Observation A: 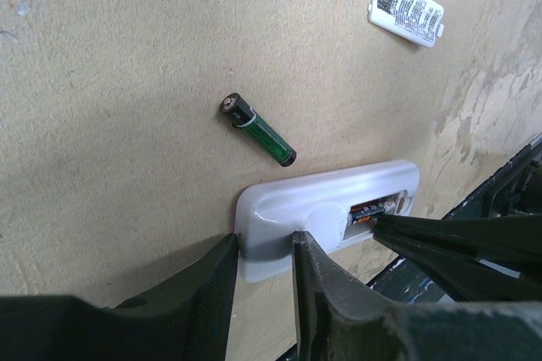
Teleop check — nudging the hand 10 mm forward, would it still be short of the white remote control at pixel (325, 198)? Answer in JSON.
{"estimate": true}

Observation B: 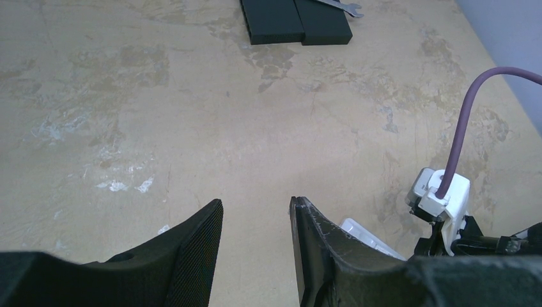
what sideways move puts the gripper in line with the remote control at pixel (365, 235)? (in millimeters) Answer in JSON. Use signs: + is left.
{"left_mm": -143}

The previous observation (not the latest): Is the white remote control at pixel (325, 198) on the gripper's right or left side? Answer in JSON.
{"estimate": "right"}

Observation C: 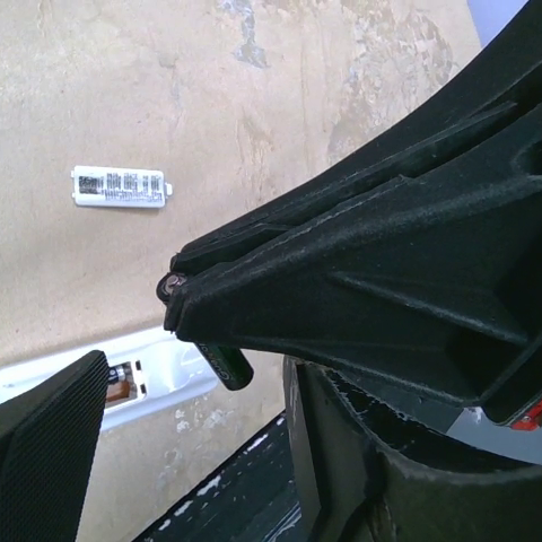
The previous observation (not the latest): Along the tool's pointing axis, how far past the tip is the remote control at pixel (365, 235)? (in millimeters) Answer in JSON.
{"estimate_mm": 103}

